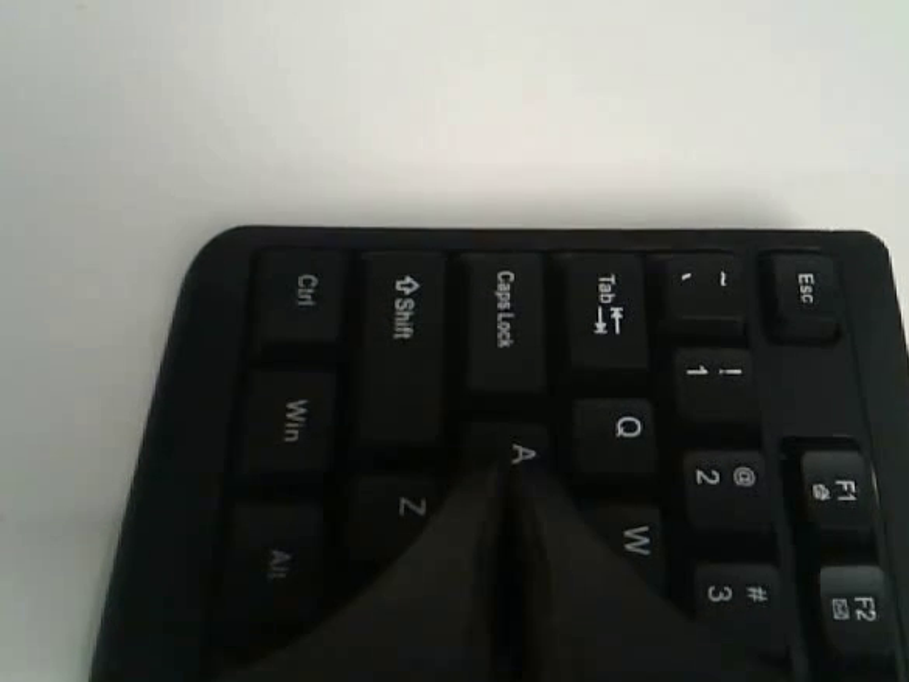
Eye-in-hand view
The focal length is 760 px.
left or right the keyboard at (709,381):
right
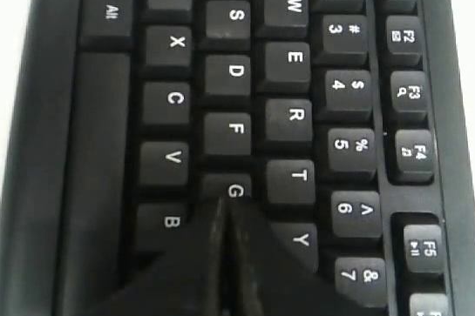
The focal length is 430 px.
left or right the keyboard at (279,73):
right
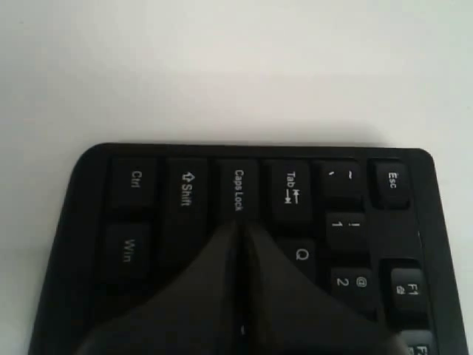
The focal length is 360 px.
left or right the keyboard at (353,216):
right
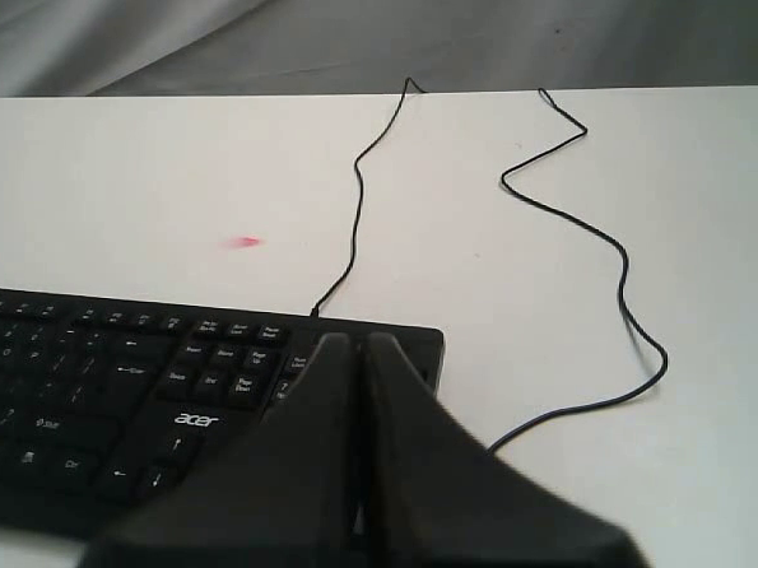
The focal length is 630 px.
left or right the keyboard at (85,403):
left
